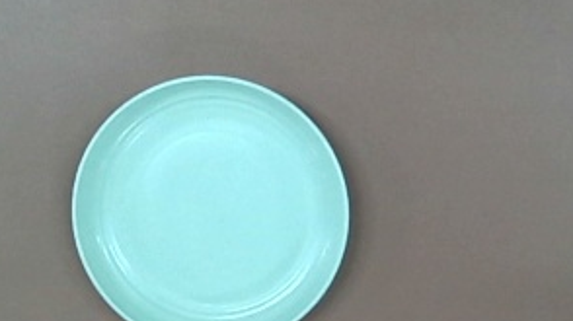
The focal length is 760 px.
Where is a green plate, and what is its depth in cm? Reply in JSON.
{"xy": [209, 191], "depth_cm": 55.6}
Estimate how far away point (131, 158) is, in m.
0.550
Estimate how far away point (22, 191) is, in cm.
56.7
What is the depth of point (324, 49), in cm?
54.4
